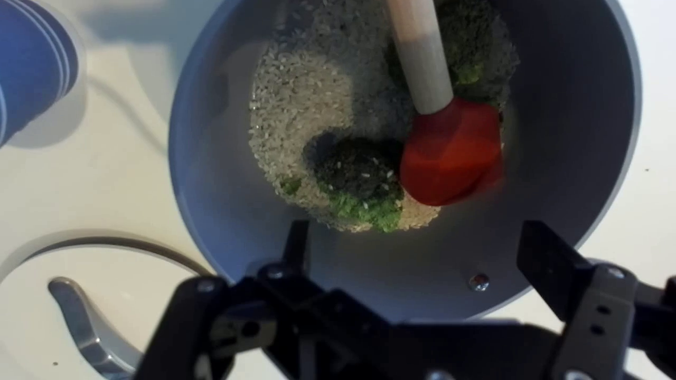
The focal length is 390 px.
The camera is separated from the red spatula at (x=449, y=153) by 208 mm.
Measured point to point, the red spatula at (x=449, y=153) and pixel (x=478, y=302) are 93 mm apart.
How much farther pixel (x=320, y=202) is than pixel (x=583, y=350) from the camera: 199 mm.
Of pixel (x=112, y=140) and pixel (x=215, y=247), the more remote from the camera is pixel (x=112, y=140).
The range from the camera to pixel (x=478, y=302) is 232 mm.
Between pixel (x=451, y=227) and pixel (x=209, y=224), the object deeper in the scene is pixel (x=451, y=227).
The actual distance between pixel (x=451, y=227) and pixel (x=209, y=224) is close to 175 mm.
